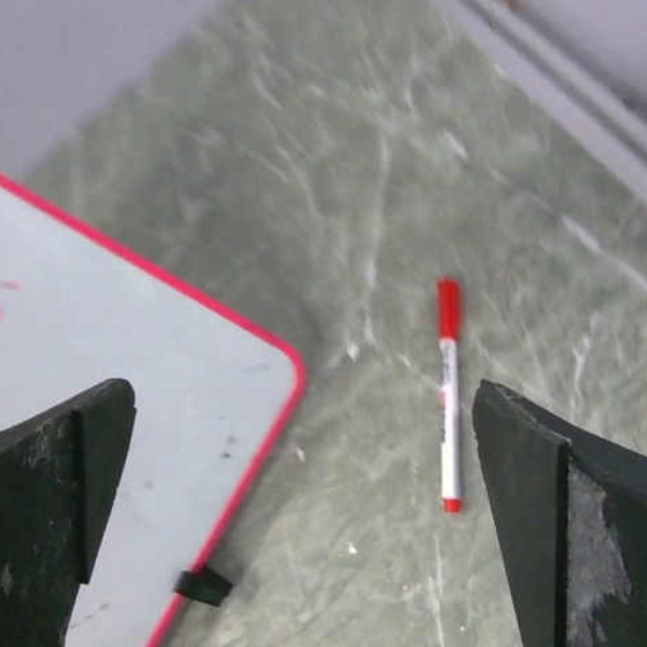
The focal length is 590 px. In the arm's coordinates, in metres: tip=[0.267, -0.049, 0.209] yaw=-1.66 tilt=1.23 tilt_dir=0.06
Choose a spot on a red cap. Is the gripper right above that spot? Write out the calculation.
Red cap: pixel (445, 283)
Going straight down, the gripper lands at: (463, 465)
Error right in the image ≈ -0.002 m
Error up in the image ≈ 0.110 m
Image right, in the arm's axes = (cos(yaw), sin(yaw)) = (cos(-1.66), sin(-1.66)) = (-0.089, -0.996)
Image up, in the arm's axes = (-sin(yaw), cos(yaw)) = (0.996, -0.089)
Move = error right × image right + error up × image up = -0.002 × (-0.089, -0.996) + 0.110 × (0.996, -0.089) = (0.110, -0.008) m
Target = tip + move = (0.267, -0.049) + (0.110, -0.008) = (0.377, -0.057) m
Length of the move = √(0.110² + (-0.008)²) = 0.110 m
Lined up (within 0.02 m)? 0.110 ≥ 0.02, so no
